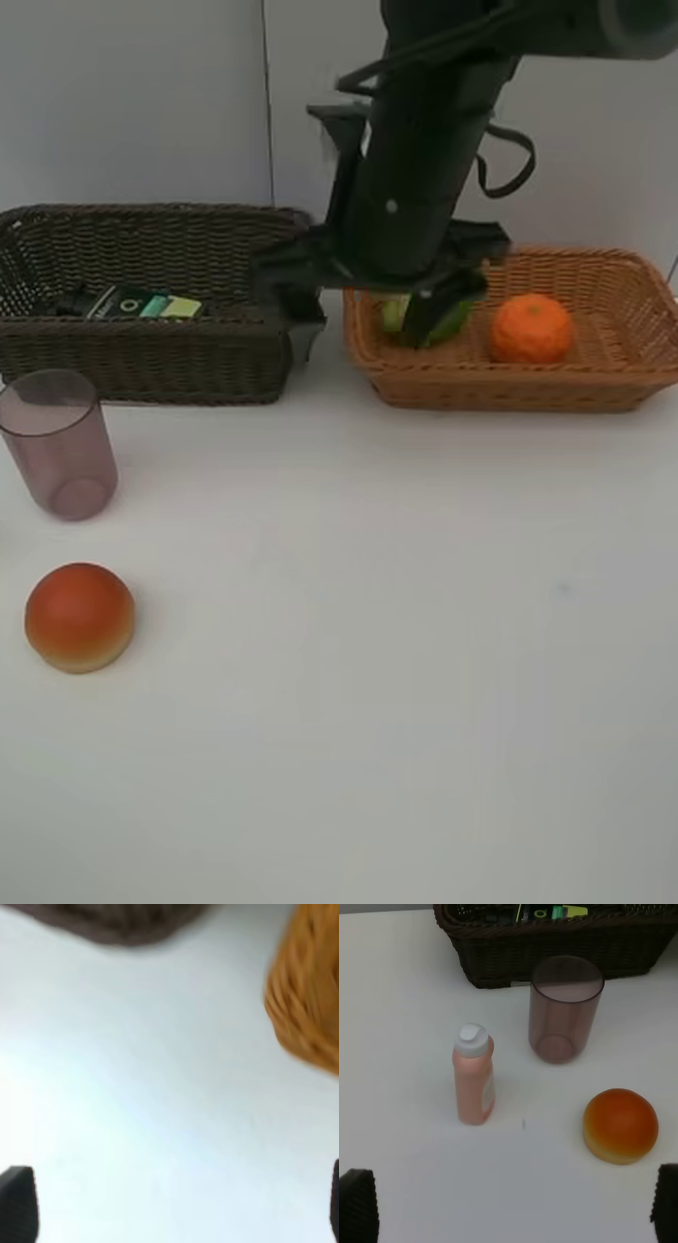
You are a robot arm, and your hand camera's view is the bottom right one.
How much should the hand move in the plane perpendicular to the gripper's axis to point right at the dark basket at x=555, y=947? (Unit: inches) Format: JSON Positive means right and down. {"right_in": 2.3, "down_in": -0.8}
Can you tell me the distance from the gripper's fingers to the pink bottle at x=474, y=1077? (Unit: inches) Format: JSON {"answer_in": 9.1}
I need the approach-axis distance from the fingertips to the dark basket at x=555, y=947. (Unit: inches) Format: JSON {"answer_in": 15.7}
